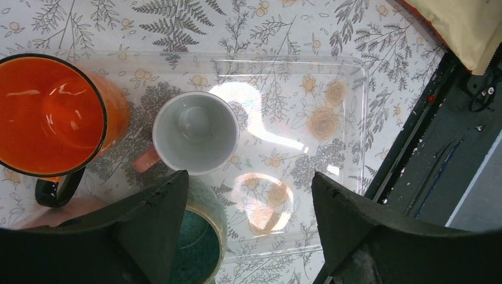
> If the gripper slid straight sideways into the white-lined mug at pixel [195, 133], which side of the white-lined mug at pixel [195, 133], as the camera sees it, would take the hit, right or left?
Right.
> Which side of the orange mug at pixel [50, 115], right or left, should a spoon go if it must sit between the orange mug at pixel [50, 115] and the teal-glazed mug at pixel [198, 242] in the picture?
Right.
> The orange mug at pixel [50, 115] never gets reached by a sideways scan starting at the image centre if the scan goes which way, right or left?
Right.
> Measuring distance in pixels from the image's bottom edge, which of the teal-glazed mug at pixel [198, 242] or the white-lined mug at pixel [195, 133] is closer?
The teal-glazed mug.
